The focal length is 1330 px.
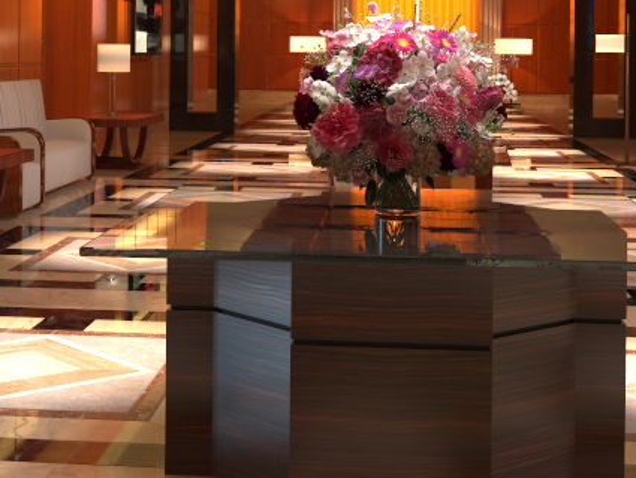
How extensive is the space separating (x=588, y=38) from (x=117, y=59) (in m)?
8.41

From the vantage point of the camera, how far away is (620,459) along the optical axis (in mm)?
3905

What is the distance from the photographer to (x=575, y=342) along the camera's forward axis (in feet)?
12.7

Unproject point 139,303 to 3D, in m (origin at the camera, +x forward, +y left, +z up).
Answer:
(6.55, 0.87, -0.31)

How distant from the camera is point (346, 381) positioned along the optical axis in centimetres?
352

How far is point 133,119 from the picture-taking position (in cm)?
1301

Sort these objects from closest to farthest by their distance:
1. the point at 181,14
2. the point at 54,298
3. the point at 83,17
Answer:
the point at 54,298
the point at 83,17
the point at 181,14

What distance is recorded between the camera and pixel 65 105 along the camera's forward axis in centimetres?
1480

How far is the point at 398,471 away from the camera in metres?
3.54

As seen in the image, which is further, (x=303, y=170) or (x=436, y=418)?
(x=303, y=170)

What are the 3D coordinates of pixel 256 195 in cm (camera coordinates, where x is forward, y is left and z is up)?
(458, 21, 15)

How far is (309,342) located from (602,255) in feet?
2.56

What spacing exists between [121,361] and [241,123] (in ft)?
54.4

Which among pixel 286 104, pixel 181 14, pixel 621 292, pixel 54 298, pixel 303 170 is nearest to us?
pixel 621 292

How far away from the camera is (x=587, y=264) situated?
10.8 ft

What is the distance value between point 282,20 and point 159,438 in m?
27.1

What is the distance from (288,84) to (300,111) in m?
27.1

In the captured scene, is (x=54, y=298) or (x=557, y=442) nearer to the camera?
(x=557, y=442)

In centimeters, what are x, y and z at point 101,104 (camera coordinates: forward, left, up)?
(1526, 252, 155)

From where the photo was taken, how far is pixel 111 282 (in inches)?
280

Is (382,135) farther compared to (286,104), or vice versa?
(286,104)

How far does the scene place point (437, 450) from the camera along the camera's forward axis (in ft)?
11.6

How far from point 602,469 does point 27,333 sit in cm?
283
